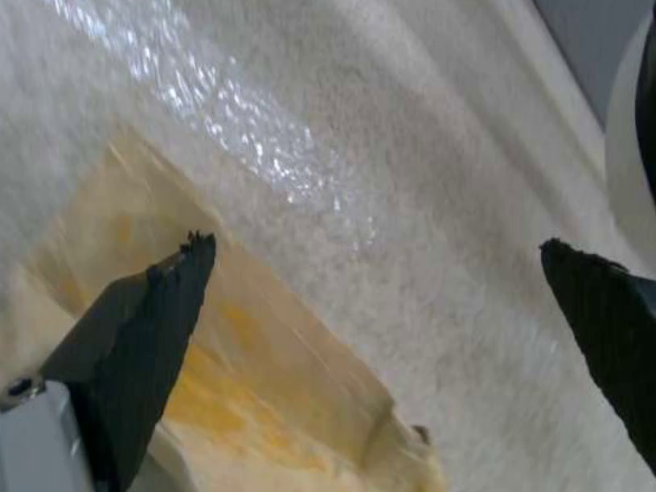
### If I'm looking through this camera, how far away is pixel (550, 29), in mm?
approx. 663 millimetres

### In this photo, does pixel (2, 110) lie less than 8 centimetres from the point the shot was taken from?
no

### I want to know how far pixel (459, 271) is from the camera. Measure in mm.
approx. 320 millimetres

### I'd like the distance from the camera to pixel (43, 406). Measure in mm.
approx. 66 millimetres

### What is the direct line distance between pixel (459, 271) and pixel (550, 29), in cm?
approx. 53.5 centimetres

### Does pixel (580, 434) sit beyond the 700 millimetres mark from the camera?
no

